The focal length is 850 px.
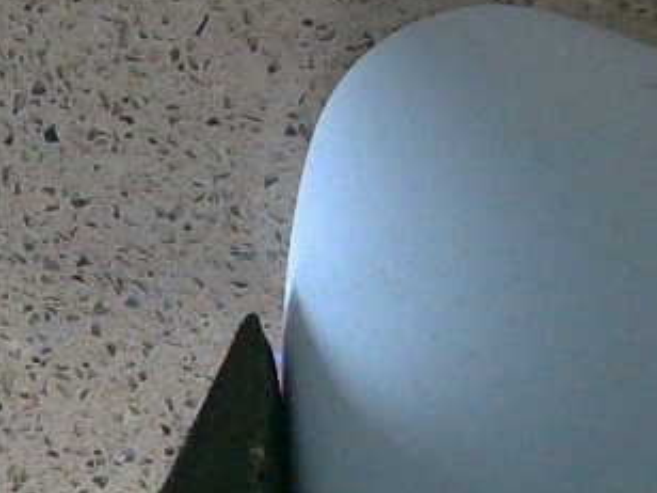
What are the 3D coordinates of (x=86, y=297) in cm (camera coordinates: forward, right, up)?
(16.1, -4.7, -1.0)

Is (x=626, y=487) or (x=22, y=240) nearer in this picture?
(x=626, y=487)

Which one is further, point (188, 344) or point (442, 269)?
point (188, 344)

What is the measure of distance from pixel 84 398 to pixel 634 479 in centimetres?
12.5

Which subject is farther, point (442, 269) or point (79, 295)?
point (79, 295)

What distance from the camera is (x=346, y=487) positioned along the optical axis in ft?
0.244

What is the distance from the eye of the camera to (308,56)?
154 mm

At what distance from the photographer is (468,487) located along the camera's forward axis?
0.219 feet

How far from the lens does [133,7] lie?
14.8 cm

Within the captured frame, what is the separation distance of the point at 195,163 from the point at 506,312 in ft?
0.309

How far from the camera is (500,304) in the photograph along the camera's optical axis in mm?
74

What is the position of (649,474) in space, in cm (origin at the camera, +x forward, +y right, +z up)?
(6.1, 2.1, -1.5)

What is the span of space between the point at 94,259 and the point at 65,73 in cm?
3.6

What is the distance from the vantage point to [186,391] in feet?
0.552

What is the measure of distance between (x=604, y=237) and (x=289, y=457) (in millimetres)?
34

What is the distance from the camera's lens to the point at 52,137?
152 mm

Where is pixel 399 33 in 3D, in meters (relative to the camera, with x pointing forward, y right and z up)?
(0.143, 0.012, 0.036)

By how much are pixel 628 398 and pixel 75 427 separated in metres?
0.126

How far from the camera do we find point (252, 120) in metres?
0.156

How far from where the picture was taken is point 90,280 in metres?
0.160
